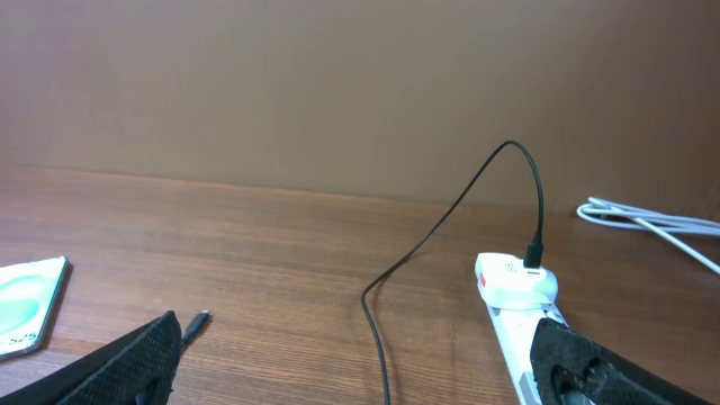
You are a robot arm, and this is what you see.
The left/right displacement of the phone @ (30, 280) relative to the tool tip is 0.344 m left.
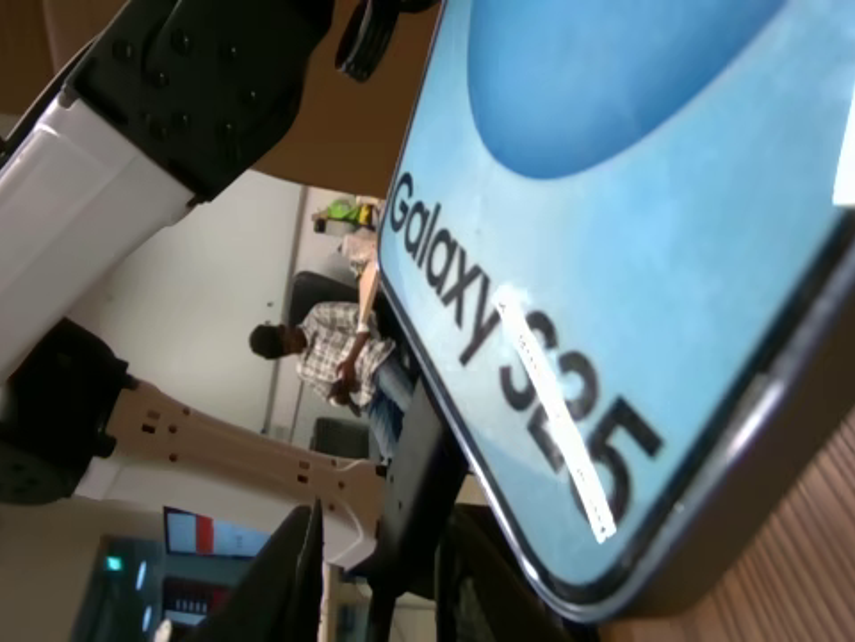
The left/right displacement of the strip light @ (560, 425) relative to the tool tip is 0.014 m right.
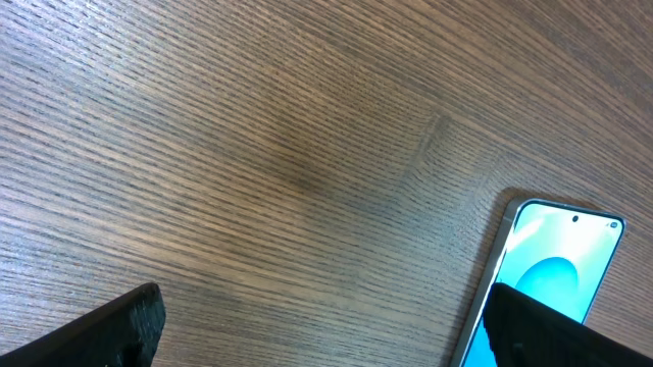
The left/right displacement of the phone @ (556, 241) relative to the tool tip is 0.112 m right.
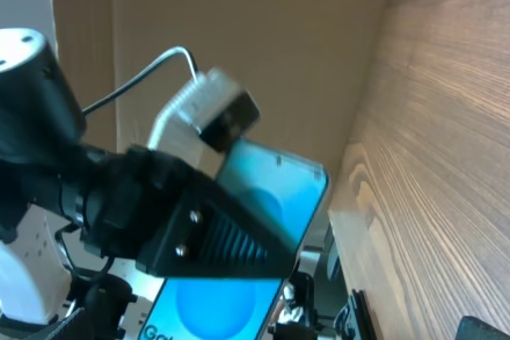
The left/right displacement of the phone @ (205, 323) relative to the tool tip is 0.040 m left.
